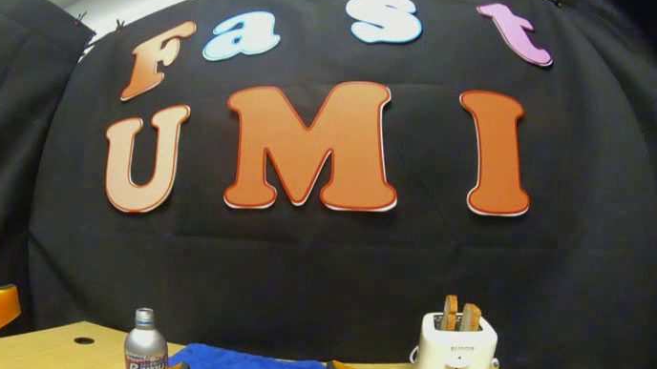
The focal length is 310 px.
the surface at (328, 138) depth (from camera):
656 millimetres
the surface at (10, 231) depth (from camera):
598 millimetres
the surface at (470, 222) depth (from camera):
572 millimetres
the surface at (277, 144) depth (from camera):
674 millimetres
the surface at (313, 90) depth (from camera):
699 millimetres
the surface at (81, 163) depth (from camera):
773 millimetres
